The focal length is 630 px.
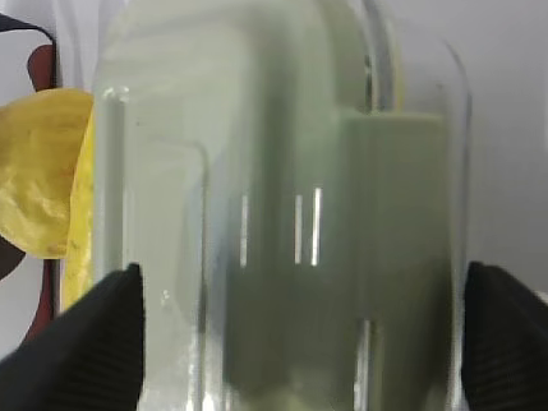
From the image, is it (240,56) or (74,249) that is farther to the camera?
(74,249)

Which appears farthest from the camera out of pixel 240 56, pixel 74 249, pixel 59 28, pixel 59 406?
pixel 59 28

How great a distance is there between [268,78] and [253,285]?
1.51 inches

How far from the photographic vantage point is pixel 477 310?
0.358 ft

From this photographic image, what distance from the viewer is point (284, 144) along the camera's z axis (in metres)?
0.112

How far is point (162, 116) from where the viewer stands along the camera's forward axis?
14.1cm

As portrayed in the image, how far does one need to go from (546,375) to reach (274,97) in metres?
0.062

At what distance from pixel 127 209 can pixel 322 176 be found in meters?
0.069

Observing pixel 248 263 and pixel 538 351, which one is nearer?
pixel 538 351

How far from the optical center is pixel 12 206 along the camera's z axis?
0.836 ft

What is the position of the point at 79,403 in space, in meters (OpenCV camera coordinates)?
(-0.027, 0.028, 0.093)

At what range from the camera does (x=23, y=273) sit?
1.183ft

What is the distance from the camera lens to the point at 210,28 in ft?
0.412

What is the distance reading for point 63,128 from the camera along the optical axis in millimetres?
257

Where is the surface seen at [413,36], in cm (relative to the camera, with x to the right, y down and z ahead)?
(3.7, -4.5, 16.5)

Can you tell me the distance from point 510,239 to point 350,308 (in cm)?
5.6

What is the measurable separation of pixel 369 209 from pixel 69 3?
0.301 metres

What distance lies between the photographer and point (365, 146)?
4.11 inches

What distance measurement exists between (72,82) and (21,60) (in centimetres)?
3.2

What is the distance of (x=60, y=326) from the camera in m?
0.095

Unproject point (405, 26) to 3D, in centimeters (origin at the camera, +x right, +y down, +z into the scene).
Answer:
(3.6, -4.9, 16.7)

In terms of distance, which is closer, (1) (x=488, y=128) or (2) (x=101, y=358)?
(2) (x=101, y=358)

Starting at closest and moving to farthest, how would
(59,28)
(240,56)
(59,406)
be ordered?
(59,406) < (240,56) < (59,28)
